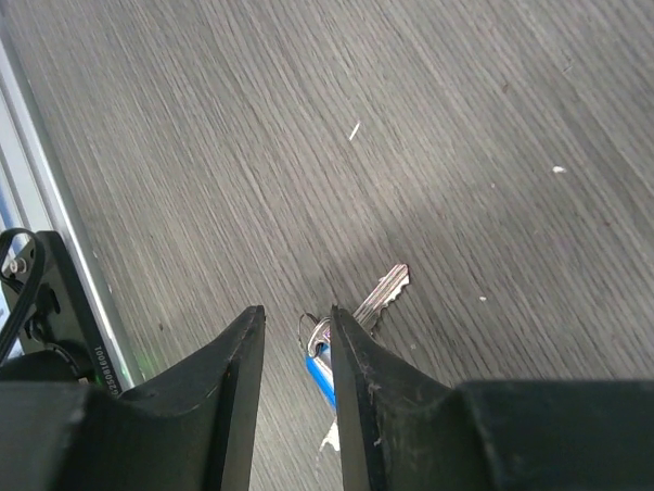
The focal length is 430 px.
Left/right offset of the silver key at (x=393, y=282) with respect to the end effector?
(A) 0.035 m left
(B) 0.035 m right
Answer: (B) 0.035 m right
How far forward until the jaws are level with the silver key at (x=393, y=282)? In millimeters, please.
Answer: 13 mm.
